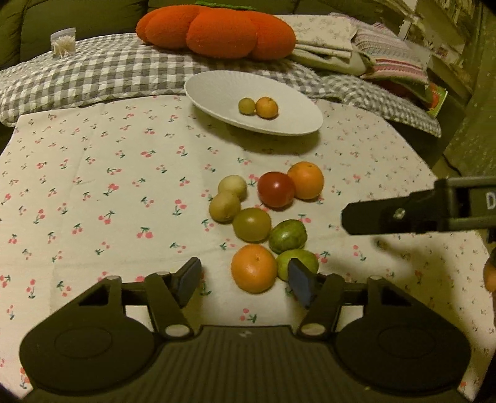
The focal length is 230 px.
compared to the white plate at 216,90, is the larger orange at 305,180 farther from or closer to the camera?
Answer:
Closer.
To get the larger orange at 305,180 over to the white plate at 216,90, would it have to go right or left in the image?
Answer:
Left.
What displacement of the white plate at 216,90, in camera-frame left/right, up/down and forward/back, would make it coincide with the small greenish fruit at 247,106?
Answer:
Right 4.8 cm, down 3.6 cm, back 1.2 cm.
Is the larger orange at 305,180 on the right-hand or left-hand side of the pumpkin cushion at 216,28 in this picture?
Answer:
Right.
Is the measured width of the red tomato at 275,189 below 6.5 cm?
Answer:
Yes.
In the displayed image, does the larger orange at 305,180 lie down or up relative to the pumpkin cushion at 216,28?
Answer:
Down.
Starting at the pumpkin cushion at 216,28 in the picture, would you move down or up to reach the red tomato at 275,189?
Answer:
Down.
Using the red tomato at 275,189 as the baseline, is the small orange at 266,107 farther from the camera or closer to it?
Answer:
Farther.
